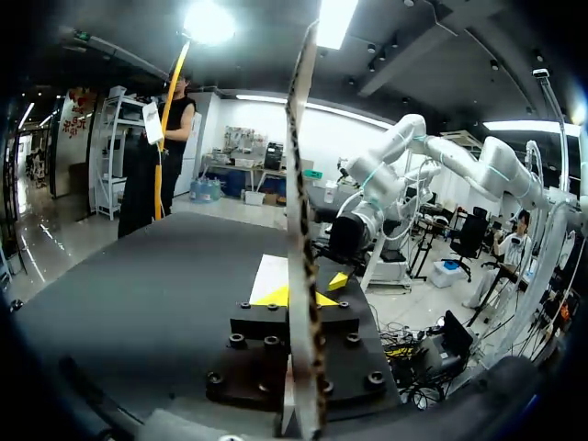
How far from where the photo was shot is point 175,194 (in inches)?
137.98

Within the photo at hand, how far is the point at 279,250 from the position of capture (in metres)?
0.57

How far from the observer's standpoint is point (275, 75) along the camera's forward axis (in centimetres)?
388.3

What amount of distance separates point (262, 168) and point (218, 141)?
1600mm

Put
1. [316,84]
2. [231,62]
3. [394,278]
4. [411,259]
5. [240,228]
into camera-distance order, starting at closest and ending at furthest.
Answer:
[240,228], [394,278], [411,259], [231,62], [316,84]

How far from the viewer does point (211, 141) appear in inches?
176.65

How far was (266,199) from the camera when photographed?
4223 millimetres

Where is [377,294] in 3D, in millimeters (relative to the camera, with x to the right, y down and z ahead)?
(782, 756, 1638)

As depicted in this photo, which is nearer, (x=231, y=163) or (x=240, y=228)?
(x=240, y=228)

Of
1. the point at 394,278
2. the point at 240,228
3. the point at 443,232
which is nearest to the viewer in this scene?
the point at 240,228

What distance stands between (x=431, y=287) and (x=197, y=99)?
6.04 metres

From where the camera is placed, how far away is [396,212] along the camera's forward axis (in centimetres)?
179.3

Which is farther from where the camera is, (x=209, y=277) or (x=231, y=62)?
(x=231, y=62)

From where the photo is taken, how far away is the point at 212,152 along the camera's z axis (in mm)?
4428

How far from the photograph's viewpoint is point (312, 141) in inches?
179.85

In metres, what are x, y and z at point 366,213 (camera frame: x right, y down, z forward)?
(0.185, -0.006, 0.487)

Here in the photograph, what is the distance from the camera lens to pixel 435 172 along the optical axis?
114.3 centimetres

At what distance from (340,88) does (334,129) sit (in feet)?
3.54

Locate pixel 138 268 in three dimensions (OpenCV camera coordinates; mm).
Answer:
(-349, 118, 314)

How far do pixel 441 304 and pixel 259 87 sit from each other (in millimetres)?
5424

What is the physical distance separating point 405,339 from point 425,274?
1.50m

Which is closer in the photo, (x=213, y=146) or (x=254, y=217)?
(x=254, y=217)

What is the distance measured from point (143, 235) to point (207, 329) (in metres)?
0.40
